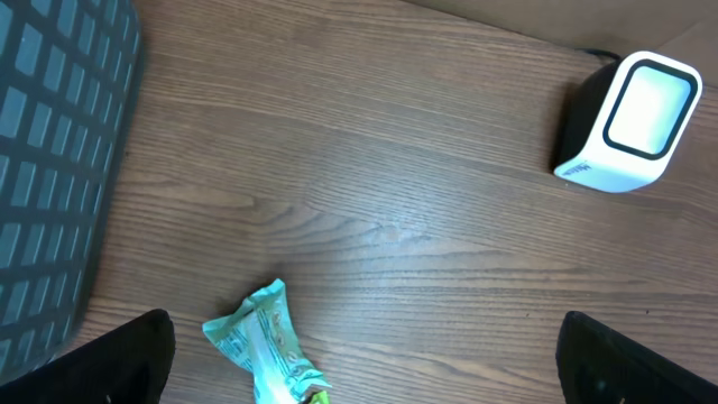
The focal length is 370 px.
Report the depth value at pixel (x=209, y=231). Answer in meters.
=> ~0.360 meters
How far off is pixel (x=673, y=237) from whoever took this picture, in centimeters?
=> ~42.8 centimeters
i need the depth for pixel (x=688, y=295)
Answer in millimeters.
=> ~422 millimeters
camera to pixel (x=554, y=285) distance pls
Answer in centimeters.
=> ~40.1 centimeters
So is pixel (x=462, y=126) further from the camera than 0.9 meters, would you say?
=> No
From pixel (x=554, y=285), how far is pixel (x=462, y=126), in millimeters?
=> ~204 millimeters
